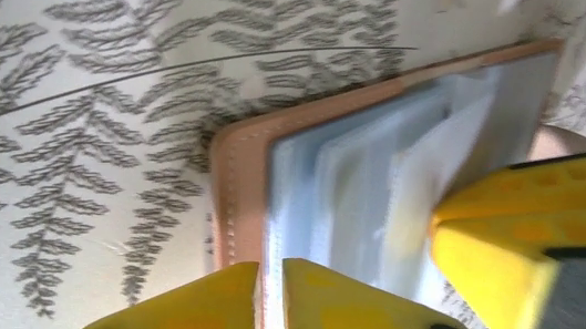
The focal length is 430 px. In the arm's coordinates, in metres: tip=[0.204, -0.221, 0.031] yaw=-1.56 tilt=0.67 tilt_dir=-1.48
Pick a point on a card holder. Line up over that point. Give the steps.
Card holder: at (238, 155)
Where the gripper would land: (234, 248)
Error right in the picture ≈ 0.001 m
Error up in the picture ≈ 0.026 m
Picture right, in the arm's axes = (cos(yaw), sin(yaw)) = (cos(-1.56), sin(-1.56)) = (0.011, -1.000)
Picture up, in the arm's axes = (-sin(yaw), cos(yaw)) = (1.000, 0.011)
Move = error right × picture right + error up × picture up = 0.001 × (0.011, -1.000) + 0.026 × (1.000, 0.011) = (0.026, -0.001) m
New position = tip + move = (0.204, -0.221) + (0.026, -0.001) = (0.230, -0.222) m
Distance to move = √(0.026² + (-0.001)²) = 0.026 m
Lined up before moving (within 0.02 m)? 0.026 ≥ 0.02, so no
